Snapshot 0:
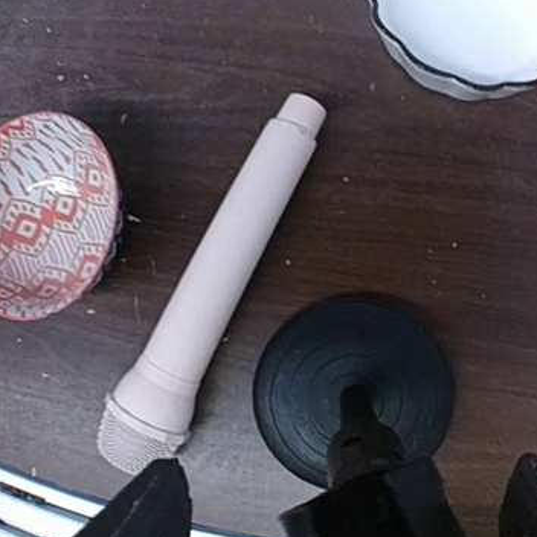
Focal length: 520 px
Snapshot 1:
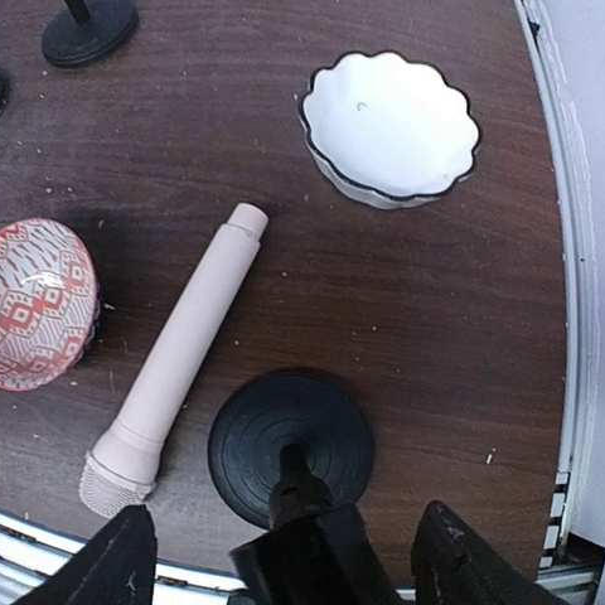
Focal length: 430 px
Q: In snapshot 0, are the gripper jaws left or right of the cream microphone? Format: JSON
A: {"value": "right"}
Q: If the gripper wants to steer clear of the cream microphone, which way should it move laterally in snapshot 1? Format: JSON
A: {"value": "right"}
